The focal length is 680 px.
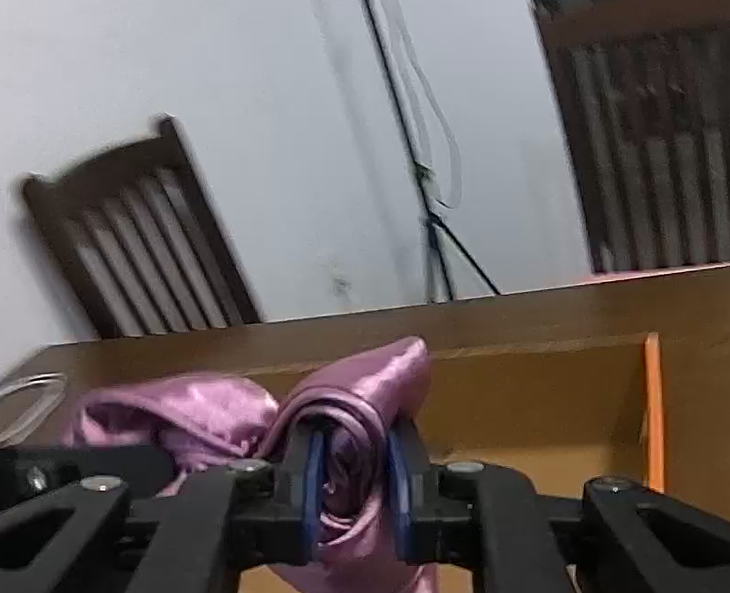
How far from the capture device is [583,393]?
364mm

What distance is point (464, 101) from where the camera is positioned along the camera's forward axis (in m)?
1.780

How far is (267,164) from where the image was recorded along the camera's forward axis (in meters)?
1.532

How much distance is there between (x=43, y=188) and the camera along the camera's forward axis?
84.3 cm

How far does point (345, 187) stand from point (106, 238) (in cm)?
98.0

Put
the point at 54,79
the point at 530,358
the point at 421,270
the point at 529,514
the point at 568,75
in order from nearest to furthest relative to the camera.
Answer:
1. the point at 529,514
2. the point at 530,358
3. the point at 54,79
4. the point at 568,75
5. the point at 421,270

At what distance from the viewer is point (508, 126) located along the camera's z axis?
5.851 feet

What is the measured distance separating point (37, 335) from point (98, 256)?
0.149 metres

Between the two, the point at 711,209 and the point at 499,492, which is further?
the point at 711,209

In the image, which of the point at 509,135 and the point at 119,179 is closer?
the point at 119,179

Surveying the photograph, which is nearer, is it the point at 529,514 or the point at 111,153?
the point at 529,514

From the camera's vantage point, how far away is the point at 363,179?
196.4 cm

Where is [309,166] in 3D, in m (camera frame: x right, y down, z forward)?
(-0.141, -0.331, 1.697)

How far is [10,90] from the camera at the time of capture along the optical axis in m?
0.881

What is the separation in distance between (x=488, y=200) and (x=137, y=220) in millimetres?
1109

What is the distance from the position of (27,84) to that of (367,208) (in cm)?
118.9

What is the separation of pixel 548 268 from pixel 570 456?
5.324ft

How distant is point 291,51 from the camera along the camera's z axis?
1676 mm

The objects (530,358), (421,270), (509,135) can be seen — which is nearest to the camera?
(530,358)

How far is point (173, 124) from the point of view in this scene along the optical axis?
1.162m

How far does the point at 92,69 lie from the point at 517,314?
866mm

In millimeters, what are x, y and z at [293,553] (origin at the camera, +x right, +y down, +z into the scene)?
(-10, 37, 92)

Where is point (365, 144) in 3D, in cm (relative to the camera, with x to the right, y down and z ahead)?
(0.3, -44.4, 194.8)
